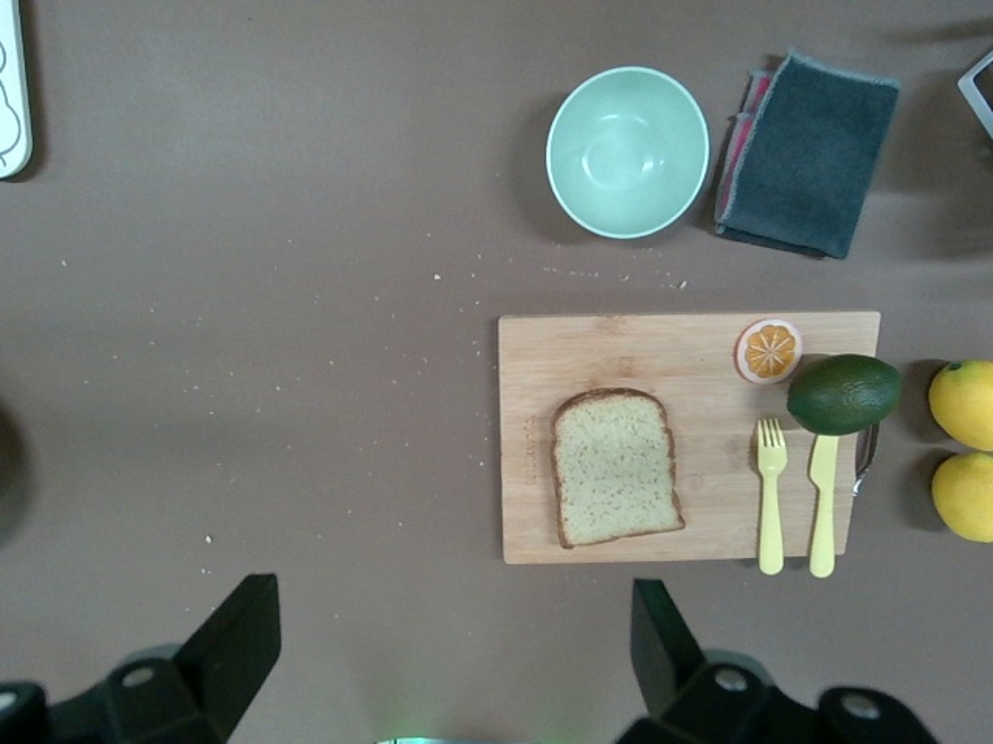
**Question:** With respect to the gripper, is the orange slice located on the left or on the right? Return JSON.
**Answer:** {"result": "right"}

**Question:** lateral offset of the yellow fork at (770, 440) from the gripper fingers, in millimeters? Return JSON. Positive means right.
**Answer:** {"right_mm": 255}

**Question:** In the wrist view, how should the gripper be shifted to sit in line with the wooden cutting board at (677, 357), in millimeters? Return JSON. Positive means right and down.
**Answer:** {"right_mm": 168, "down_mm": -33}

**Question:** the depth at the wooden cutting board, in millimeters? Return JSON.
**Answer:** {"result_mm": 522}

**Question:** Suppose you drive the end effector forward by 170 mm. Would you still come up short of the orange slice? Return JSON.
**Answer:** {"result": true}

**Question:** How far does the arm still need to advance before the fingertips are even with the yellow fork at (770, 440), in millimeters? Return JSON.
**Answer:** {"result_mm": 365}

